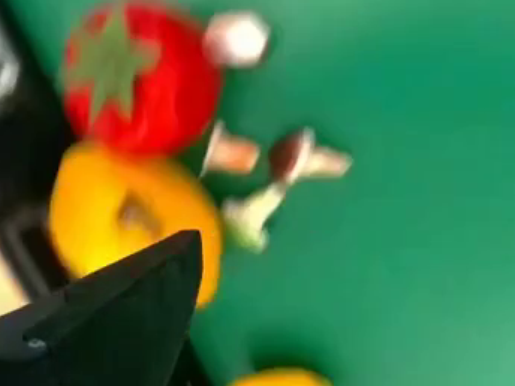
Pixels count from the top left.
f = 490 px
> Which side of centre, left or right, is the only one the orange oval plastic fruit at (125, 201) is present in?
Left.
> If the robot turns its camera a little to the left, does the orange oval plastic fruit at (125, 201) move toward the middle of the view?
Yes.
